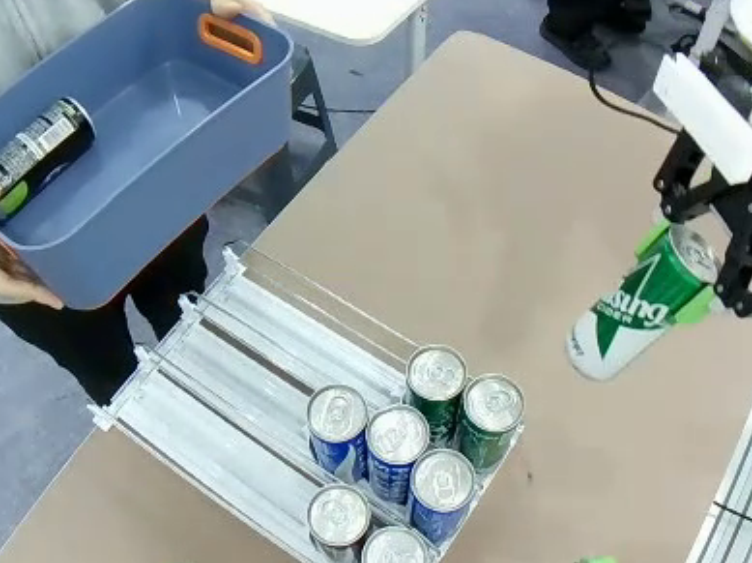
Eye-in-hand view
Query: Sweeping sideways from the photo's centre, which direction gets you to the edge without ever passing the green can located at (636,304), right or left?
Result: Left.
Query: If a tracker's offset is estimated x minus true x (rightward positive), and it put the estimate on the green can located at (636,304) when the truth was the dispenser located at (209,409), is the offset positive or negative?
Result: Positive.
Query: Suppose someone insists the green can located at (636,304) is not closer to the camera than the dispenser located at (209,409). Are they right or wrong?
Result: Wrong.
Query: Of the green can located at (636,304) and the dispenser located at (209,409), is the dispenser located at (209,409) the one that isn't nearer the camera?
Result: Yes.
